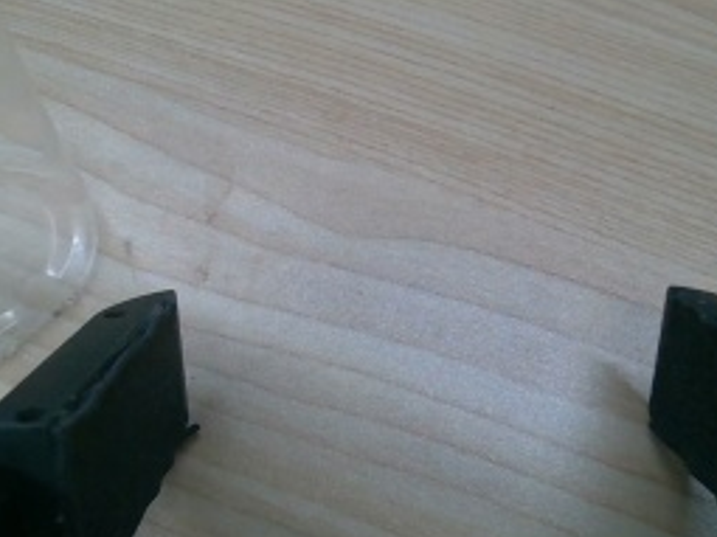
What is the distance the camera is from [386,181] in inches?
5.11

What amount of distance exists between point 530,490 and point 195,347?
6.3cm

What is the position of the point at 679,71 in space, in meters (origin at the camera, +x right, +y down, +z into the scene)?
(0.076, -0.047, 0.145)

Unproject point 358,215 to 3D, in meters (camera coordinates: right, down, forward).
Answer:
(0.000, -0.011, 0.126)

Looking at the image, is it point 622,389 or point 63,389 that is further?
point 622,389

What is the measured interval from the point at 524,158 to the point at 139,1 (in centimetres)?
10.7

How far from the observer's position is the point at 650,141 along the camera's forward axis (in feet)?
0.441

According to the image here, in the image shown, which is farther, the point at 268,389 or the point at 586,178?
the point at 586,178

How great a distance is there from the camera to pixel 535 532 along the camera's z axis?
9.5 cm

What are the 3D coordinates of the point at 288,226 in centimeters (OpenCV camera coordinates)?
(-1.4, -0.9, 12.5)

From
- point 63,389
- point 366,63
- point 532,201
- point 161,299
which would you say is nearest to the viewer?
point 63,389

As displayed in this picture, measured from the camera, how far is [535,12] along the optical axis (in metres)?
0.156

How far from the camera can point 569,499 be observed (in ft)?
0.321

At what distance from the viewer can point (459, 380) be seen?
10.8 cm

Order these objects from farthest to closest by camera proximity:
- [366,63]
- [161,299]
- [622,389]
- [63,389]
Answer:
[366,63], [622,389], [161,299], [63,389]

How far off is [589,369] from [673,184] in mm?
48

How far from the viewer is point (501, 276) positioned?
0.118 meters

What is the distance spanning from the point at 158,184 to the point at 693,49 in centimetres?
13.1

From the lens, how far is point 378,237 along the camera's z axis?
0.123 meters

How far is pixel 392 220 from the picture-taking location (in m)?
0.125

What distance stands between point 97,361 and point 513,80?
11.4cm

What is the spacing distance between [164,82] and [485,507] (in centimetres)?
11.6

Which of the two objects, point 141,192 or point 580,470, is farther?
point 141,192
